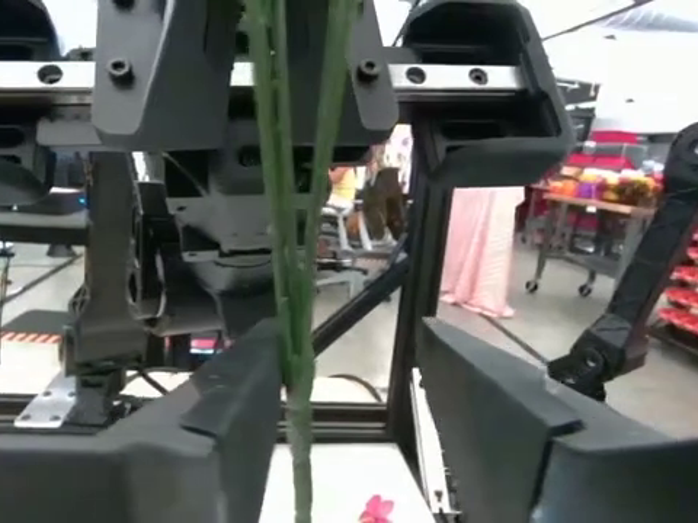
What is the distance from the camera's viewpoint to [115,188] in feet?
1.413

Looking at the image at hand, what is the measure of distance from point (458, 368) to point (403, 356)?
491mm

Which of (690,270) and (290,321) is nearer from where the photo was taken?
(290,321)

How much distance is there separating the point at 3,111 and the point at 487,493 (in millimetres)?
139

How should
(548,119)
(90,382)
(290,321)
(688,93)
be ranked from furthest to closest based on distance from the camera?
(688,93)
(90,382)
(548,119)
(290,321)

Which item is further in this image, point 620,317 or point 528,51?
point 620,317

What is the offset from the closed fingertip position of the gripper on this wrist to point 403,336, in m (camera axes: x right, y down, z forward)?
(0.062, 0.069, 0.455)

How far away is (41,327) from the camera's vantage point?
2.669 m

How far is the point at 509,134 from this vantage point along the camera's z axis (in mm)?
150

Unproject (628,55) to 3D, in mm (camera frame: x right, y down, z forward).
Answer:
(2894, -2138, 5133)

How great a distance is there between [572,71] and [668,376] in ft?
11.536

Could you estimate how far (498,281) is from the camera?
13.166 feet

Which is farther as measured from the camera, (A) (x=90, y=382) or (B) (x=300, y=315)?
(A) (x=90, y=382)

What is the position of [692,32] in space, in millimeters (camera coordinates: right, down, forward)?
(3317, -2220, 4847)

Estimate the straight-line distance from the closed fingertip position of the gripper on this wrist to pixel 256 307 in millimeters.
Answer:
96

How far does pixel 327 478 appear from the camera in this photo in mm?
509

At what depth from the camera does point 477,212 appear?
13.152ft

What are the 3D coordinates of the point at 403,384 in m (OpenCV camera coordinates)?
(0.065, 0.149, 0.576)

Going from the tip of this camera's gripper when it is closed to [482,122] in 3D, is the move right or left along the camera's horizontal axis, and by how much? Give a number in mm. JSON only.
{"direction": "right", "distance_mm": 40}

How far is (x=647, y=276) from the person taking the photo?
60.5 centimetres

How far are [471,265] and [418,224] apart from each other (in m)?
3.685

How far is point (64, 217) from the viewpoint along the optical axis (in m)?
1.071

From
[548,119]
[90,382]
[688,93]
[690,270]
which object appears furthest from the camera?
[688,93]

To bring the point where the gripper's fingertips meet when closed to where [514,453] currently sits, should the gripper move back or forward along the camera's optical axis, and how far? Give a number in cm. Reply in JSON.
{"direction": "back", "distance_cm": 3.9}

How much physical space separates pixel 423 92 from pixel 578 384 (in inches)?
23.82

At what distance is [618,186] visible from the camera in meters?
4.428

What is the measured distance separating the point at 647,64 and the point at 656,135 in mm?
741
